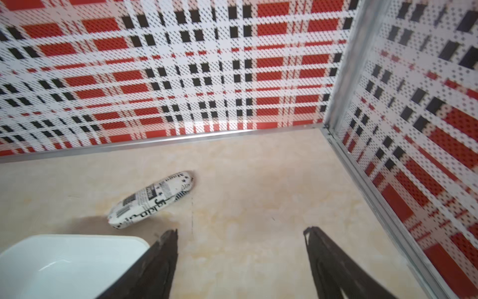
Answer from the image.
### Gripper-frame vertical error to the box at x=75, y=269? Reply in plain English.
For the arm to point straight at the box at x=75, y=269, its up/down shift in the gripper's own frame is 21.3 cm down.

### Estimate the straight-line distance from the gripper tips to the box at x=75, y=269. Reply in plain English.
The straight-line distance between the gripper tips and the box at x=75, y=269 is 37.0 cm.

